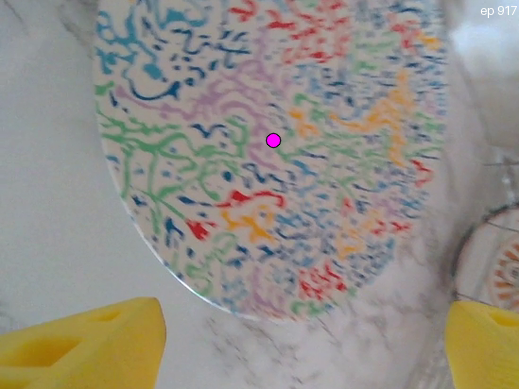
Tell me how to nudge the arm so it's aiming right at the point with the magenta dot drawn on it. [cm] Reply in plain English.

For the TCP to aim directly at the point with the magenta dot drawn on it, the required in-plane correction is 1.8cm to the left and 0.5cm up.

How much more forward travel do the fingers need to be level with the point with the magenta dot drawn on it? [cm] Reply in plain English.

Looking down the gripper's axis, the fingertips are behind the point with the magenta dot drawn on it by 12.0cm.

